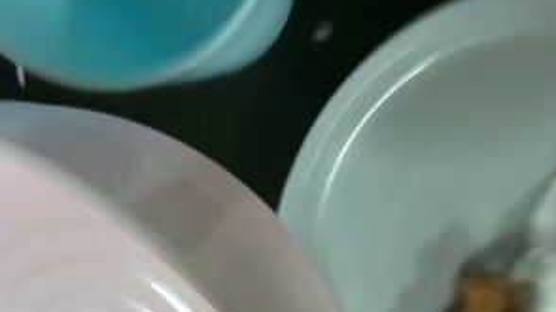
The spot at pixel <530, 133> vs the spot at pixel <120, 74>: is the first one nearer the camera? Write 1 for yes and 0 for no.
0
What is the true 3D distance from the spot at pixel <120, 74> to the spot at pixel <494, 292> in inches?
5.2 inches.
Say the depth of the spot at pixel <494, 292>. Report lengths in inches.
7.6 inches.
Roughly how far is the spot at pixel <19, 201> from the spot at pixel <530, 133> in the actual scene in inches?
6.3 inches.
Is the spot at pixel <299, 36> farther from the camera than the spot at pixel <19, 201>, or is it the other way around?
The spot at pixel <299, 36>.
